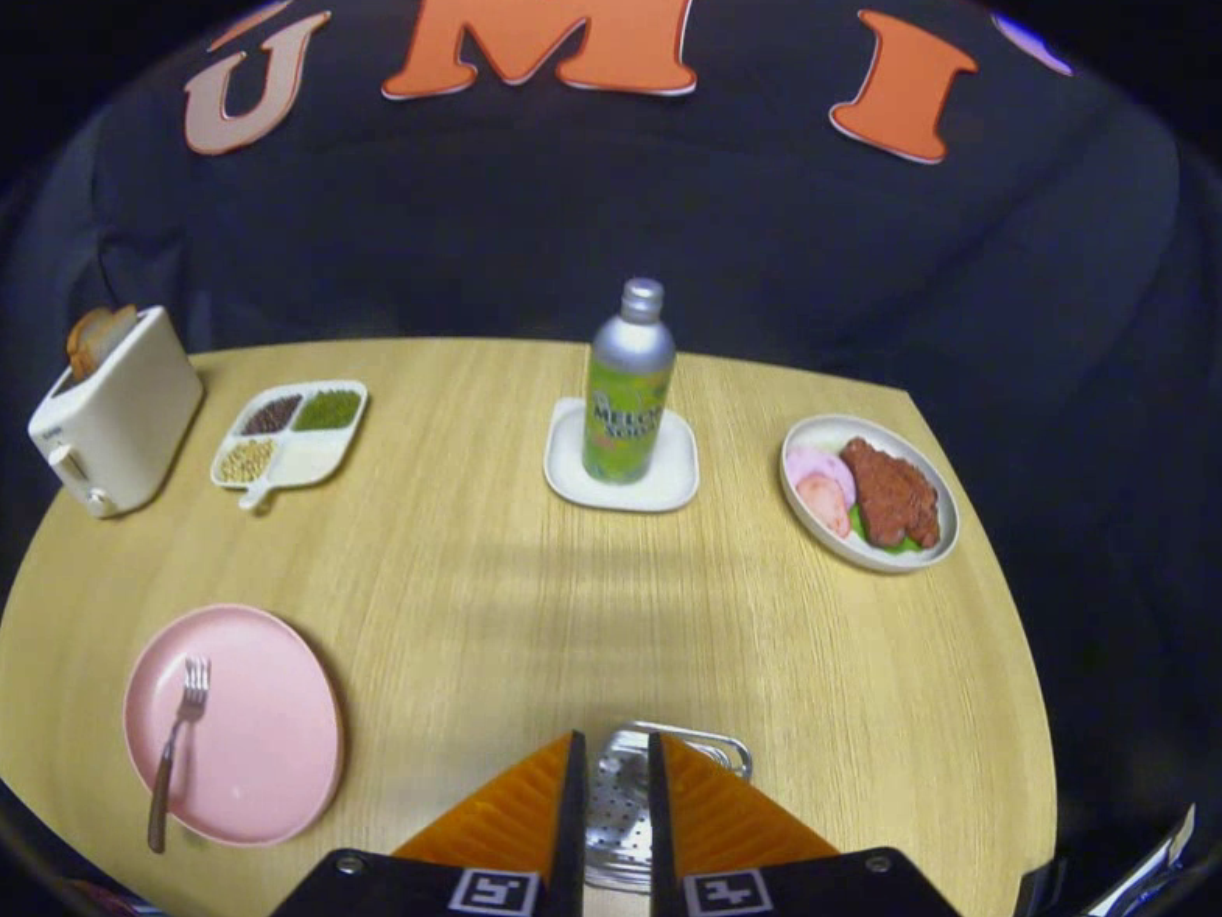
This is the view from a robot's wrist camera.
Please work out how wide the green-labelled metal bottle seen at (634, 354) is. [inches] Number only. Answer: 2.2
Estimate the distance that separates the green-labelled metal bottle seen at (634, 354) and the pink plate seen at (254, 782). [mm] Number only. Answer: 423
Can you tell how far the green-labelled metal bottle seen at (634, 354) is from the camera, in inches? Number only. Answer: 12.4
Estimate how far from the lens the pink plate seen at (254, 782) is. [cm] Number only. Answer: 23.6
